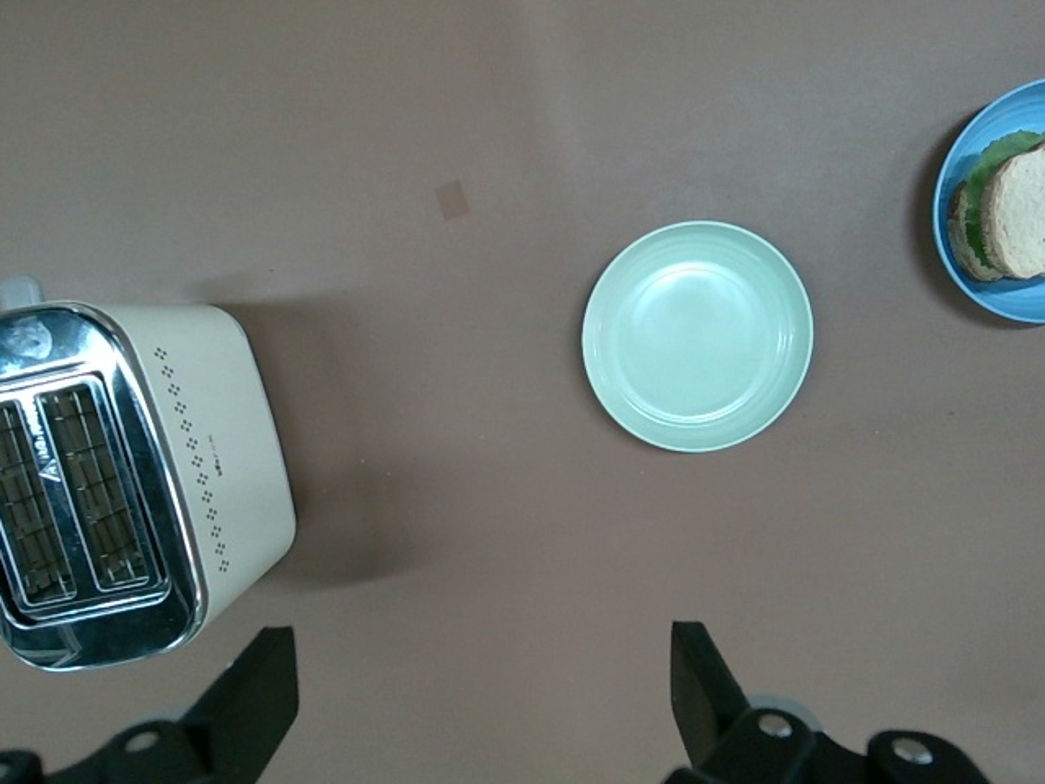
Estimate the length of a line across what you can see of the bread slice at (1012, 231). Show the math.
Real size ≈ 9.2 cm
Endpoints: (1012, 157), (1012, 276)
Size in the image = 276 − 157 = 119 px
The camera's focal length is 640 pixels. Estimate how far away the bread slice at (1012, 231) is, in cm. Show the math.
Distance = focal length × real size ÷ size in the image = 640 × 9.2 ÷ 119 = 49.5 cm
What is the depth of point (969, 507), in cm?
58.0
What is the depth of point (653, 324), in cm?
55.9
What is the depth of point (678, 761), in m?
0.62
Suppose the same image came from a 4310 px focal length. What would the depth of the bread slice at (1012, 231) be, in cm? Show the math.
Distance = focal length × real size ÷ size in the image = 4310 × 9.2 ÷ 119 = 333.2 cm
